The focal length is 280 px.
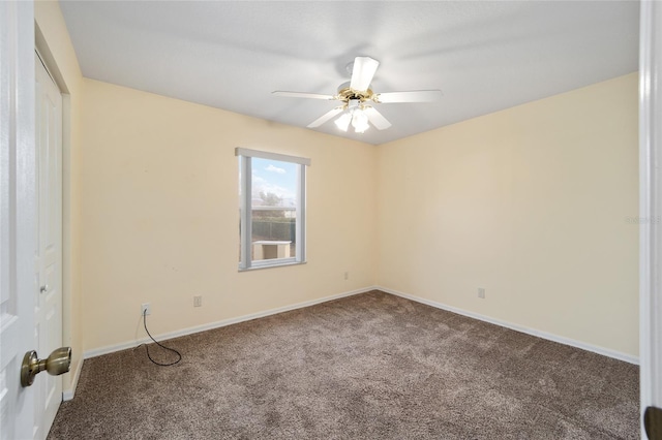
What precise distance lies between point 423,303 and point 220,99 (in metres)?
3.56

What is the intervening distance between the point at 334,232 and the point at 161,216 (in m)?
2.23

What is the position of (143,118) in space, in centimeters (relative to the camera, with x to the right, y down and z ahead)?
(-179, -97, 266)

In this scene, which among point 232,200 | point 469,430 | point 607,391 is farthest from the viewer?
point 232,200

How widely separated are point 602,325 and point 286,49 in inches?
140

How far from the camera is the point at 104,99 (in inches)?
97.3

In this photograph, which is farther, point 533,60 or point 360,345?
point 360,345

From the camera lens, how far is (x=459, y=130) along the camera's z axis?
138 inches

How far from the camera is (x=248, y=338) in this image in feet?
9.24

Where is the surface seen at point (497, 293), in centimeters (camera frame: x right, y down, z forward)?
(189, 84, 319)

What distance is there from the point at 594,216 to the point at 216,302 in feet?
12.5

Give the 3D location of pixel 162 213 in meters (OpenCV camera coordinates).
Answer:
(-1.67, -0.07, 2.77)

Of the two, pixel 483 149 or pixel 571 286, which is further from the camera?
pixel 483 149

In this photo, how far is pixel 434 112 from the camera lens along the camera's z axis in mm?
3162

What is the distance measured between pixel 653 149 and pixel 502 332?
3121mm

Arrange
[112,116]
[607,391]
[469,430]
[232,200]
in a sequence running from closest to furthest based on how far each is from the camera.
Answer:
[469,430] < [607,391] < [112,116] < [232,200]

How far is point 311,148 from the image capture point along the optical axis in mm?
3875

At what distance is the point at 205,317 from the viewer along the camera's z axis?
3.02m

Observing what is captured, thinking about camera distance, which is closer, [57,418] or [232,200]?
[57,418]

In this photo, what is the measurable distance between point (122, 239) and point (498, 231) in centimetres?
387

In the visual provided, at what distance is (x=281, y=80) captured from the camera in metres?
2.45

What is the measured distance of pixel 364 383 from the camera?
209cm

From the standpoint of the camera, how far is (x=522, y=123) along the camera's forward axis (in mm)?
2959
